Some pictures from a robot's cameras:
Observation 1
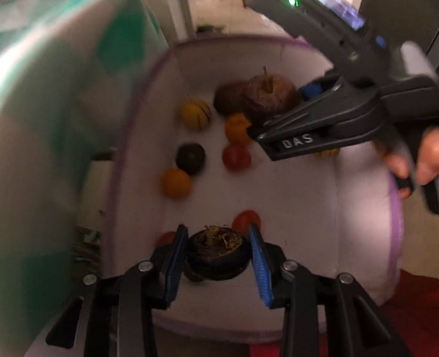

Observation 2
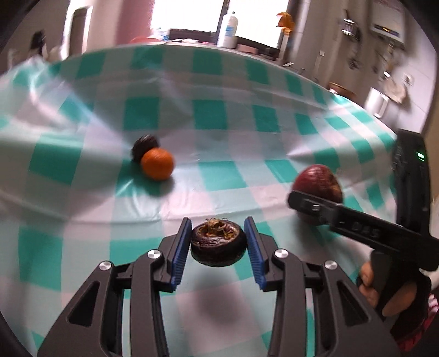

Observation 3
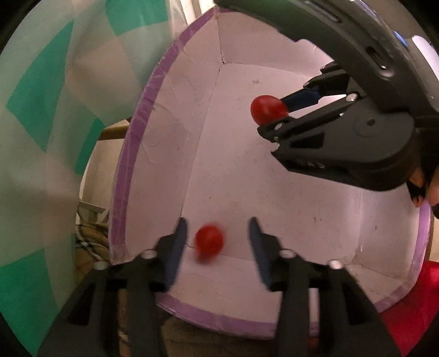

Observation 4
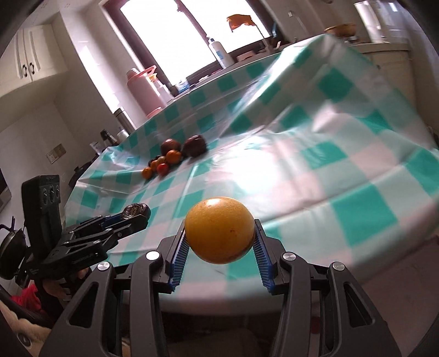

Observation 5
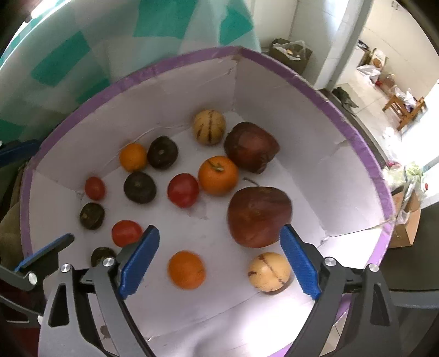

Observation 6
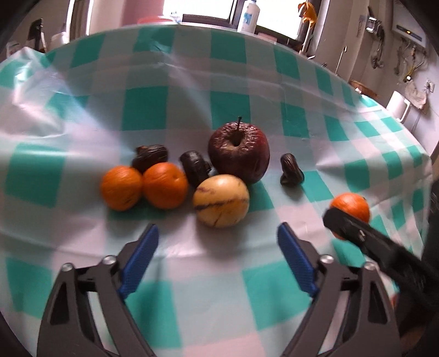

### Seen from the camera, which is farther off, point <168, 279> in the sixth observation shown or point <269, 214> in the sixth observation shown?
point <269, 214> in the sixth observation shown

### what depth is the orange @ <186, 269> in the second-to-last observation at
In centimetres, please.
approximately 15.2 cm

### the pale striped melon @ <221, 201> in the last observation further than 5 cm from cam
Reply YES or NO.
YES

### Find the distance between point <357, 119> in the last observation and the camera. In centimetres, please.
approximately 28.7 cm

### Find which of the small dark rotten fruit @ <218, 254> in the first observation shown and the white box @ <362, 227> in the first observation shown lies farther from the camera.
the white box

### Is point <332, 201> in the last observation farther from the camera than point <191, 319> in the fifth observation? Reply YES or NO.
NO

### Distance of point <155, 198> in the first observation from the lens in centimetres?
approximately 23.3 cm

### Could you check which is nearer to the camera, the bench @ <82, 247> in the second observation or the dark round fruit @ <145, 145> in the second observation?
the bench

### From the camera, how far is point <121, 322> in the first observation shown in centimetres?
approximately 4.4 cm

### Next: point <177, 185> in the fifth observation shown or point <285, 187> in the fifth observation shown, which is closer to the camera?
point <177, 185> in the fifth observation shown

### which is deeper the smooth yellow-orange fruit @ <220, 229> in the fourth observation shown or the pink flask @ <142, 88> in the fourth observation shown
the pink flask

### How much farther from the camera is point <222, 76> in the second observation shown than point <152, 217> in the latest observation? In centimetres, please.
12.8 cm

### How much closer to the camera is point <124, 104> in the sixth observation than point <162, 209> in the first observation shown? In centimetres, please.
7.7 cm

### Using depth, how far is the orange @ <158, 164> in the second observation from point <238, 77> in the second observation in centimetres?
approximately 23.2 cm

